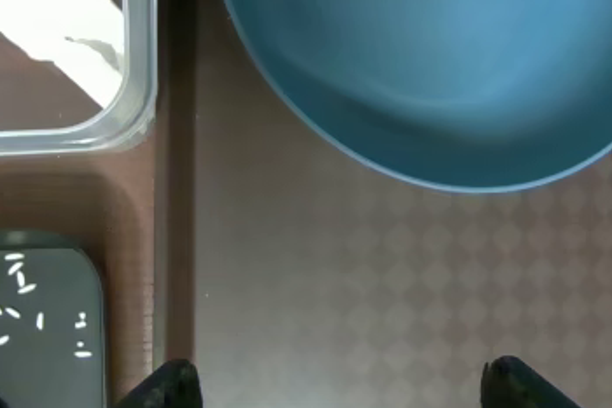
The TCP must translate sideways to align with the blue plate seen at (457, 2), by 5.4cm right.
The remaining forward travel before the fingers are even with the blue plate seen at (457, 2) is 21.1cm.
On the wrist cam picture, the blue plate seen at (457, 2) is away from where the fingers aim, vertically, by 3.2cm up.
